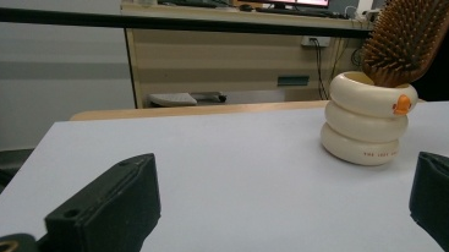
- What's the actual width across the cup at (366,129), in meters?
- 0.096 meters
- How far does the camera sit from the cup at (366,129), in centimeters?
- 30.6 centimeters
